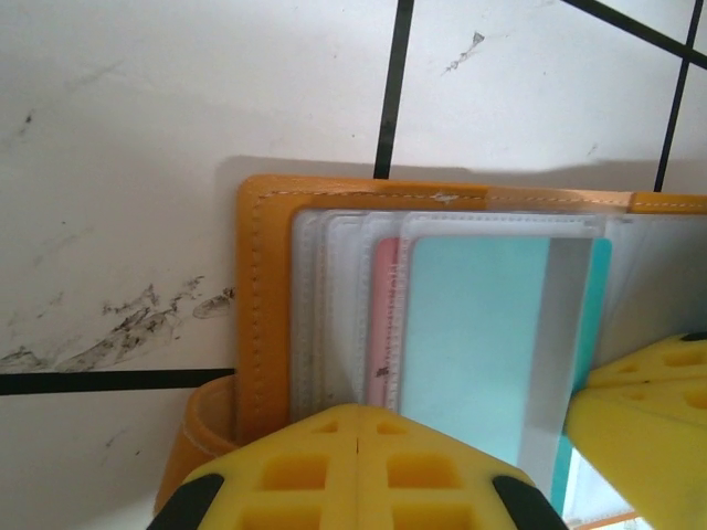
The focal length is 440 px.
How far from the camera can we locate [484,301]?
0.327 feet

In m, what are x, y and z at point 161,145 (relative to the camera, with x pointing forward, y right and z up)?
(0.078, -0.034, 0.022)

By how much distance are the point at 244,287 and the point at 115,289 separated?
23 mm

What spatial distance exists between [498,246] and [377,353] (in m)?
0.036

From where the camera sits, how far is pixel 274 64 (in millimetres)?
84

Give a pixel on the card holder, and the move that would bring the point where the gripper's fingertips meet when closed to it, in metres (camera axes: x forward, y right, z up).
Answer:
(266,310), offset (-0.009, -0.018, 0.026)

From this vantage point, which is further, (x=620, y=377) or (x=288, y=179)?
(x=620, y=377)

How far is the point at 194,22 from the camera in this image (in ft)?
0.253

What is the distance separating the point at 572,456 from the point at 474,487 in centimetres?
7.9

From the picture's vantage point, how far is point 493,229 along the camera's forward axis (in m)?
0.096

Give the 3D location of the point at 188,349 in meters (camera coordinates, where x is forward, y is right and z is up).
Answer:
(0.086, -0.032, -0.016)

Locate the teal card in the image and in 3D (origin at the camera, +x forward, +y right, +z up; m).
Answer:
(475, 332), at (0.101, 0.029, -0.015)

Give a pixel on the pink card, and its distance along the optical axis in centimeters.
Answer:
(386, 320), 9.1 centimeters

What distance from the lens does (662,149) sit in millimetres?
136

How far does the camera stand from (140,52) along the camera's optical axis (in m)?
0.075

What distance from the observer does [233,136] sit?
0.273 ft

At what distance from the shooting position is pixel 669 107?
0.134 m

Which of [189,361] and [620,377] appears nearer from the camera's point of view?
[189,361]

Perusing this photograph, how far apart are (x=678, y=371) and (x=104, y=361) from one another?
0.129m
